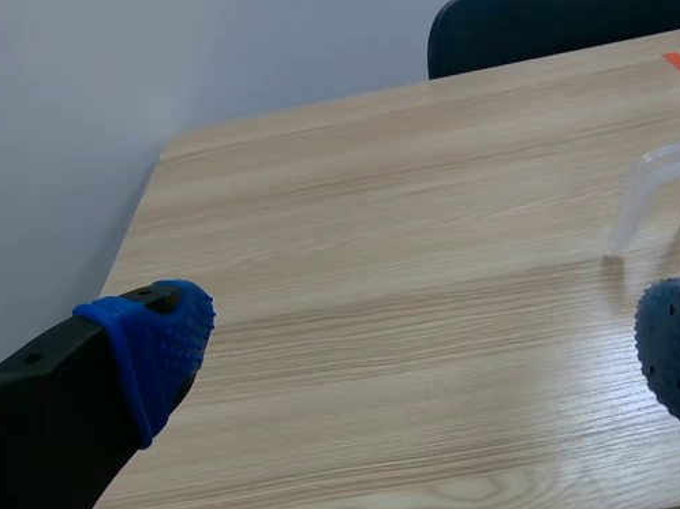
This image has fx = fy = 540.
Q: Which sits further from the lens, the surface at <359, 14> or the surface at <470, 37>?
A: The surface at <359, 14>
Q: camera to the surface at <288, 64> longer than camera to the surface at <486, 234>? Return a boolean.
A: True
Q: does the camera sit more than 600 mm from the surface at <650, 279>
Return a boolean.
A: False
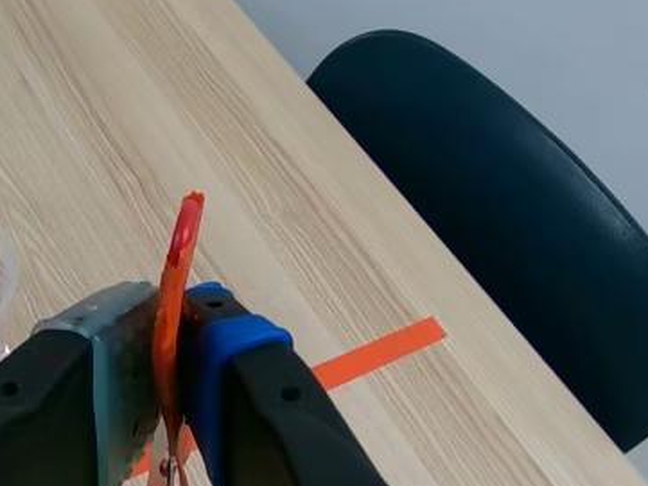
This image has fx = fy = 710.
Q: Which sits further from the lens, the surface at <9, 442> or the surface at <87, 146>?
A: The surface at <87, 146>
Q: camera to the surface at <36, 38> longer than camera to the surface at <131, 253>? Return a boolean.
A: True
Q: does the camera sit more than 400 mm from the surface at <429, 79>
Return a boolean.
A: True
